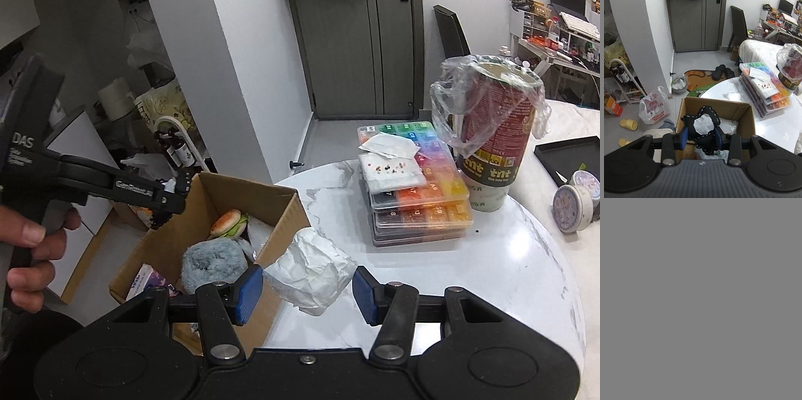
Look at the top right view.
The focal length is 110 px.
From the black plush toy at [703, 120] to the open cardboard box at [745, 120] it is 15 cm.
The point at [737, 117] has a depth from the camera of 28 cm.
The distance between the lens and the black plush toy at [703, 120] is 15 cm.
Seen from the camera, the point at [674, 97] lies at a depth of 123 cm.
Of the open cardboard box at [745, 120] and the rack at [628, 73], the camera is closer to the open cardboard box.
